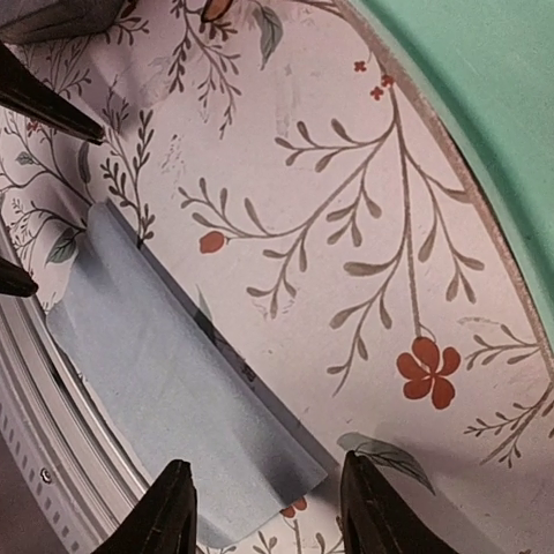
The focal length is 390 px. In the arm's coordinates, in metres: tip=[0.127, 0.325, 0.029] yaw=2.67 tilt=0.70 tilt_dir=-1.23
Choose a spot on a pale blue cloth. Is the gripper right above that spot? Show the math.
Pale blue cloth: at (174, 398)
Spot straight below the gripper: (302, 448)
Error right in the picture ≈ -0.052 m
Error up in the picture ≈ 0.008 m
Picture right, in the arm's axes = (cos(yaw), sin(yaw)) = (cos(2.67), sin(2.67)) = (-0.891, 0.454)
Picture up, in the arm's axes = (-sin(yaw), cos(yaw)) = (-0.454, -0.891)
Move = error right × picture right + error up × picture up = -0.052 × (-0.891, 0.454) + 0.008 × (-0.454, -0.891) = (0.043, -0.031) m
New position = tip + move = (0.127, 0.325) + (0.043, -0.031) = (0.170, 0.294) m
Distance to move = √(0.043² + (-0.031)²) = 0.053 m
Lined up (within 0.02 m)? 0.053 ≥ 0.02, so no
